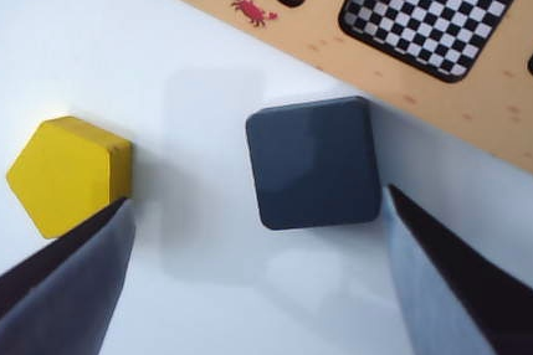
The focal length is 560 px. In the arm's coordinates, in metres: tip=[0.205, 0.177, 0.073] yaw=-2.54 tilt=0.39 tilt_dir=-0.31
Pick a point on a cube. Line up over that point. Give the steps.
Cube: at (316, 163)
Going straight down, the gripper lands at: (270, 194)
Error right in the picture ≈ 0.012 m
Error up in the picture ≈ 0.011 m
Picture right, in the arm's axes = (cos(yaw), sin(yaw)) = (cos(-2.54), sin(-2.54)) = (-0.824, -0.566)
Picture up, in the arm's axes = (-sin(yaw), cos(yaw)) = (0.566, -0.824)
Move = error right · picture right + error up · picture up = 0.012 · (-0.824, -0.566) + 0.011 · (0.566, -0.824) = (-0.004, -0.016) m
New position = tip + move = (0.205, 0.177) + (-0.004, -0.016) = (0.201, 0.161) m
Length of the move = √((-0.004)² + (-0.016)²) = 0.016 m
Lined up already (within 0.02 m)? 0.016 < 0.02, so yes
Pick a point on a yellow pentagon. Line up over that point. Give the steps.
Yellow pentagon: at (70, 175)
Going straight down, the gripper lands at: (270, 194)
Error right in the picture ≈ -0.059 m
Error up in the picture ≈ -0.002 m
Picture right, in the arm's axes = (cos(yaw), sin(yaw)) = (cos(-2.54), sin(-2.54)) = (-0.824, -0.566)
Picture up, in the arm's axes = (-sin(yaw), cos(yaw)) = (0.566, -0.824)
Move = error right · picture right + error up · picture up = -0.059 · (-0.824, -0.566) + (-0.002) · (0.566, -0.824) = (0.047, 0.035) m
New position = tip + move = (0.205, 0.177) + (0.047, 0.035) = (0.252, 0.212) m
Length of the move = √(0.047² + 0.035²) = 0.059 m
Lined up already (within 0.02 m)? 0.059 ≥ 0.02, so no
